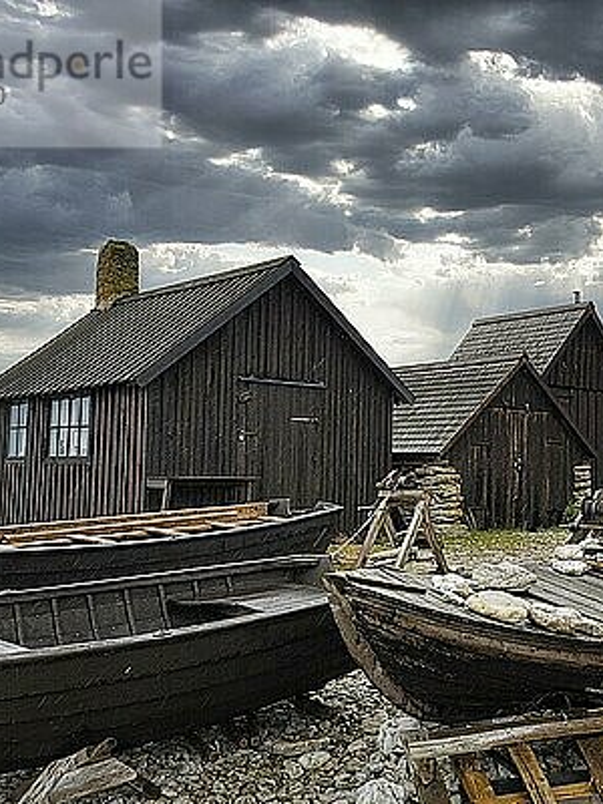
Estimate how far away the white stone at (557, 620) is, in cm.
696.5
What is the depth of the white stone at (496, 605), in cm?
700.4
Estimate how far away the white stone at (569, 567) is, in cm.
926.6
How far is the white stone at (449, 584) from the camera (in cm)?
748.0
